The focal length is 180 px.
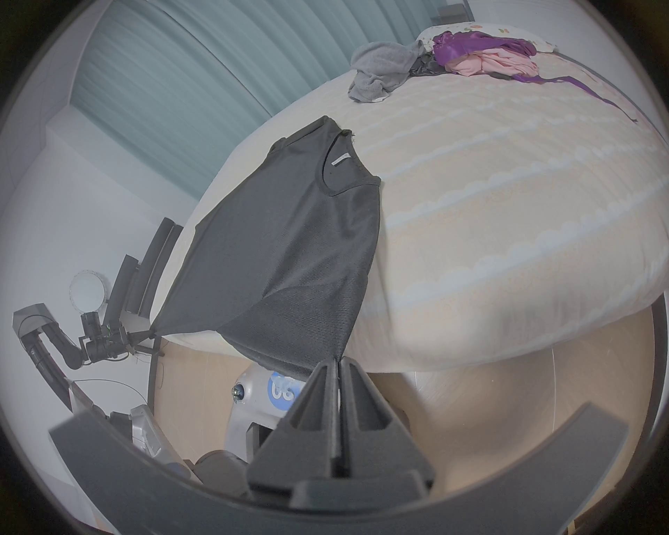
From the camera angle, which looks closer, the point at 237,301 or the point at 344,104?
the point at 237,301

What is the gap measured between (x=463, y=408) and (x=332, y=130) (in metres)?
0.751

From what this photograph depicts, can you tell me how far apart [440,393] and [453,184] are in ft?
1.728

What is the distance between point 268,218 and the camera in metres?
0.273

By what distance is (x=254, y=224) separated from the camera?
0.956ft

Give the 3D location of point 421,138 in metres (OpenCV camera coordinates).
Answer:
(0.121, -0.179, 0.202)

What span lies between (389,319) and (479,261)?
0.273 feet

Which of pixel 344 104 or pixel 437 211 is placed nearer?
pixel 437 211

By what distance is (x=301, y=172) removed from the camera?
28.5 centimetres

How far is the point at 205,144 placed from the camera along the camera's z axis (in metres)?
1.415

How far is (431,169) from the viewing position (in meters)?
0.172

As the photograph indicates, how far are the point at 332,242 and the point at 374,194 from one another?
0.241 ft

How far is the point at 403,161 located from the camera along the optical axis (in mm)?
200

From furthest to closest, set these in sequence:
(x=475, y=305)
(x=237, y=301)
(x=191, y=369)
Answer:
1. (x=191, y=369)
2. (x=237, y=301)
3. (x=475, y=305)

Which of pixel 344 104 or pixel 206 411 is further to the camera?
pixel 206 411

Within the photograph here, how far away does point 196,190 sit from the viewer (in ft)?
6.555

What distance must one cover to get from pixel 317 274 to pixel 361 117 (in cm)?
35.7

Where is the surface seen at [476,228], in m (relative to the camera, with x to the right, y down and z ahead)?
(0.117, -0.032, 0.124)

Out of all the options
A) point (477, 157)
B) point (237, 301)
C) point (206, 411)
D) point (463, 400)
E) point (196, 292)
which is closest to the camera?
point (477, 157)

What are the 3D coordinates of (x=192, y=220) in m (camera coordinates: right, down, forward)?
(-0.731, -0.244, 0.768)

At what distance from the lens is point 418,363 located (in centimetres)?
12.7

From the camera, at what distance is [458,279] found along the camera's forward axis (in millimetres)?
118

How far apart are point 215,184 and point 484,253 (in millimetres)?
1160
